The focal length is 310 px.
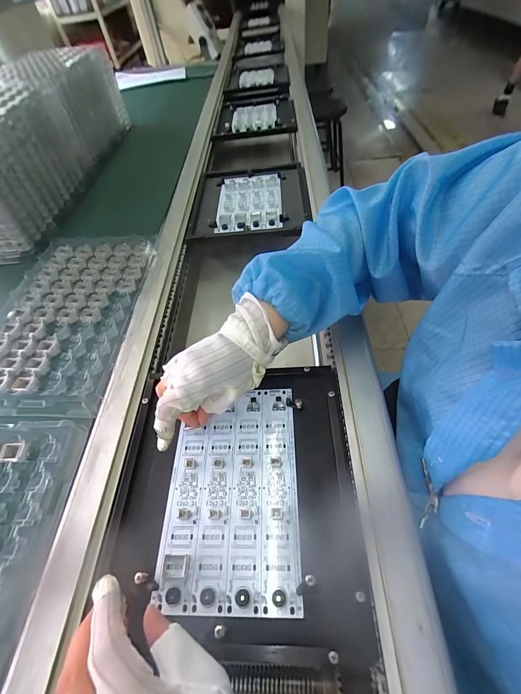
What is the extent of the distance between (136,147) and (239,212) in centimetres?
62.3

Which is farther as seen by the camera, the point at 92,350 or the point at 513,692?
the point at 92,350

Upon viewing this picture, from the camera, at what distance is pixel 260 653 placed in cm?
23.8

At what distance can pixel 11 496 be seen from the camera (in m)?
0.31

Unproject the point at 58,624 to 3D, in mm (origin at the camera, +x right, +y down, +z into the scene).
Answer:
(-168, 232, 261)

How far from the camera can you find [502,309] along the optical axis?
231 millimetres

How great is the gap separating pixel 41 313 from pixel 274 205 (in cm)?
45.2

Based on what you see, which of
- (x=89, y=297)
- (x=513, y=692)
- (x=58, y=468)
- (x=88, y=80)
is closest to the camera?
(x=513, y=692)

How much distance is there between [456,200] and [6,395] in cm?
52.1

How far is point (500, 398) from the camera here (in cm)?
21.7

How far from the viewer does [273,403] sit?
36.9 centimetres

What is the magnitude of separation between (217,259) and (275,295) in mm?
421

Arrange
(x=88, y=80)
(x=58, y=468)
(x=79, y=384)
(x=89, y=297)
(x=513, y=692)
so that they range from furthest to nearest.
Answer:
(x=88, y=80) → (x=89, y=297) → (x=79, y=384) → (x=58, y=468) → (x=513, y=692)

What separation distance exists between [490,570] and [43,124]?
0.93m

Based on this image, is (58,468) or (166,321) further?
(166,321)

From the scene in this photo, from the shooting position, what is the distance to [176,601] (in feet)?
0.87

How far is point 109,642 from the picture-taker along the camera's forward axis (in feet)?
0.60

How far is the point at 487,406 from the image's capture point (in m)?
0.23

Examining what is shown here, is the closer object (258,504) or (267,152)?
(258,504)

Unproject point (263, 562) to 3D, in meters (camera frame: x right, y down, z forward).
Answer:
(0.003, 0.192, 0.278)

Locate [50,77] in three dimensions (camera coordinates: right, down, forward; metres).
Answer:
(-0.446, -0.573, 0.664)

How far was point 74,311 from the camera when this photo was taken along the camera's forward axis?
1.515 ft

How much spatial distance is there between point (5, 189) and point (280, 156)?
95.2 cm
